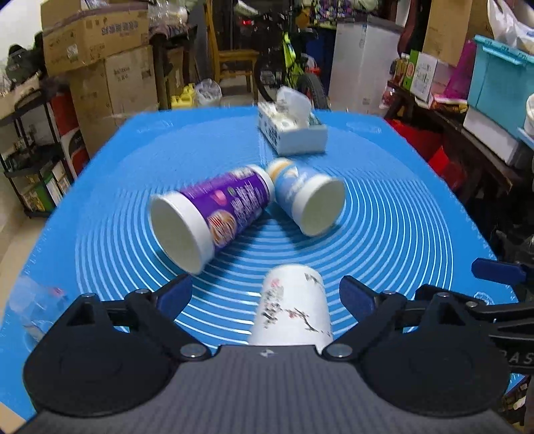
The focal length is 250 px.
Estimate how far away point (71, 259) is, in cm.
23.3
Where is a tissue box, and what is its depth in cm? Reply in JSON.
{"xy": [288, 138], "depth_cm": 39.0}
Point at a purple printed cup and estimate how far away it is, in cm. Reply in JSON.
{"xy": [195, 220], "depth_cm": 19.7}
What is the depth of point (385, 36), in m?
1.037
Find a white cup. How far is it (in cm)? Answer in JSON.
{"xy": [292, 314], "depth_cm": 15.0}
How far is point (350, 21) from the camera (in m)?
1.220
